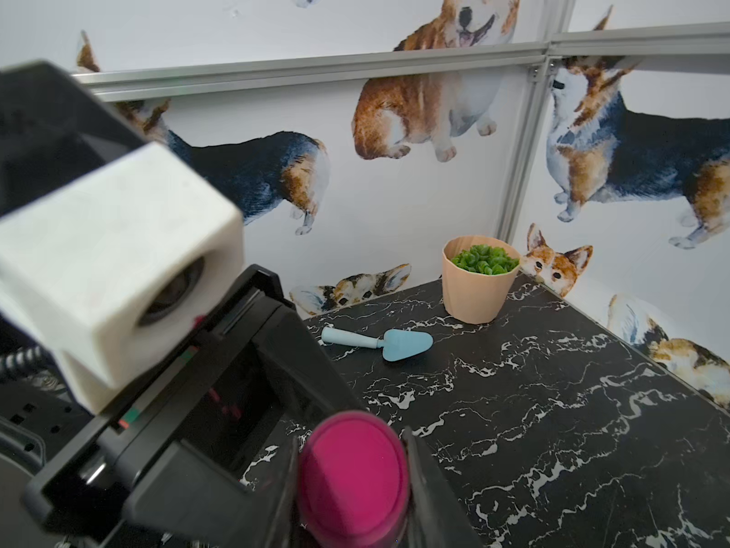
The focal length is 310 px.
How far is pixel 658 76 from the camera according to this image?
0.467 metres

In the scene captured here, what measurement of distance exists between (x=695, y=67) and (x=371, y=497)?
65.4 centimetres

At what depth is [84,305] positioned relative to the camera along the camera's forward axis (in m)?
0.044

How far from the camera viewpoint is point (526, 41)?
1.876ft

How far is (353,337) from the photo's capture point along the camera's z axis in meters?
0.542

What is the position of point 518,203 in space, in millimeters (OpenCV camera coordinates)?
(351, -150, 717)

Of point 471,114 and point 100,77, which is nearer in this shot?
point 100,77

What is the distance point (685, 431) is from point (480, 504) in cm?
31.0

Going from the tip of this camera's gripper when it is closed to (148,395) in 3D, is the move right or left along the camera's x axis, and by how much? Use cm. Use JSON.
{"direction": "left", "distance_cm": 6.7}

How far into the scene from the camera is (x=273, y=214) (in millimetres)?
541

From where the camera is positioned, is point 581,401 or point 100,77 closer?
point 100,77

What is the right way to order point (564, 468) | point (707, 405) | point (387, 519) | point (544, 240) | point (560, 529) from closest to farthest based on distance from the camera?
1. point (387, 519)
2. point (560, 529)
3. point (564, 468)
4. point (707, 405)
5. point (544, 240)

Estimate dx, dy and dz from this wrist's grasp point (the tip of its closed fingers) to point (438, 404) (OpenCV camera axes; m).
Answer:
(0.111, 0.131, 0.366)

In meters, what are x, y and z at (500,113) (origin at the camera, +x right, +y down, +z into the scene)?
(0.265, -0.295, 0.615)

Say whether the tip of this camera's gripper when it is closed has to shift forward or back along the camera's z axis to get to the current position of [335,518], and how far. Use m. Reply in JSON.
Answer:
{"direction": "back", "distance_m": 0.025}

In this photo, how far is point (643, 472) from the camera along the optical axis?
1.264 ft

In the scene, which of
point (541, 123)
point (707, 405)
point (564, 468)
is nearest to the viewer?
point (564, 468)

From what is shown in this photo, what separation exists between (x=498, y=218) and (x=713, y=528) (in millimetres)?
559

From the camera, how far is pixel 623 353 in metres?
0.528

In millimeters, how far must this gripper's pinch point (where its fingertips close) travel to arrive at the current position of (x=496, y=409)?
429

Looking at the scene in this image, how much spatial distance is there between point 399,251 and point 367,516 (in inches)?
24.76

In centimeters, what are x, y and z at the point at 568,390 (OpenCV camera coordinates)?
(31.1, 16.7, 47.6)

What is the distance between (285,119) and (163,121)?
0.169 meters

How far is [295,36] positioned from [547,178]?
21.16 inches

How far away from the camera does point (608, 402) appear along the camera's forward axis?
1.507 feet

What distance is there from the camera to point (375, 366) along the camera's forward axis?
516 mm
